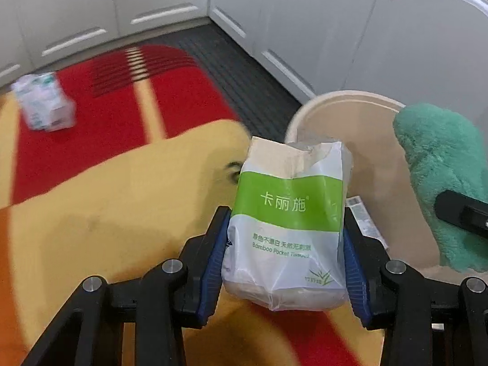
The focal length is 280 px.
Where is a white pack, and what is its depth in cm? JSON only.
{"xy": [283, 255], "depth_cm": 9.7}
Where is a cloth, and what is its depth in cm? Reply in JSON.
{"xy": [443, 145], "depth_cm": 14.9}
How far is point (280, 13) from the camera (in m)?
0.846
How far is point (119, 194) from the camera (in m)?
0.153
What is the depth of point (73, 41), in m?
0.907
